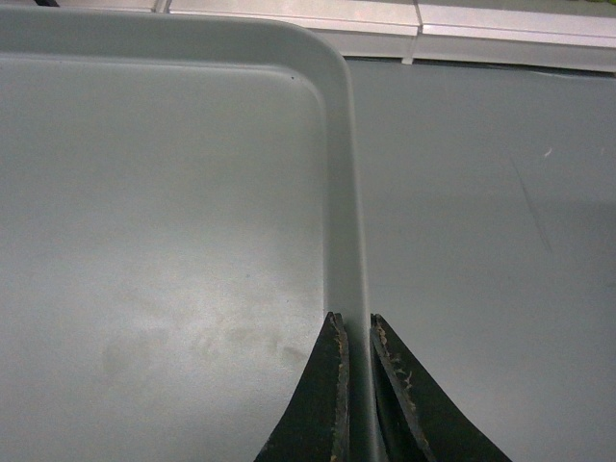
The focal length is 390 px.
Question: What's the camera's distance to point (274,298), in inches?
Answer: 4.3

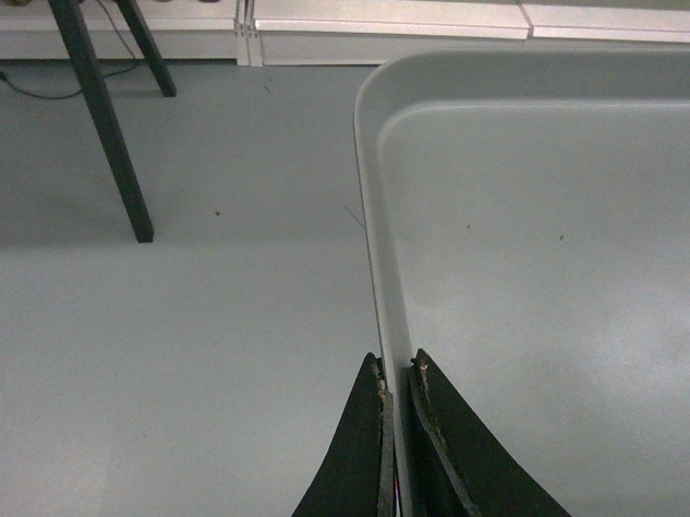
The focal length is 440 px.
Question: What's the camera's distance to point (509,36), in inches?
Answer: 55.3

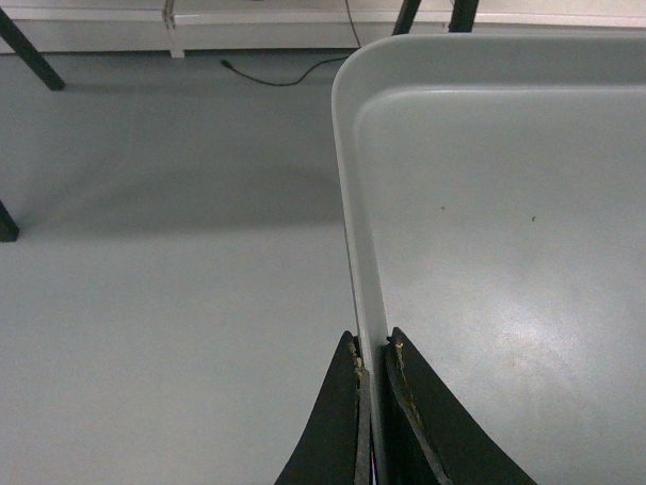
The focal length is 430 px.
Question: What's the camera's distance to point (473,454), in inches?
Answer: 2.5

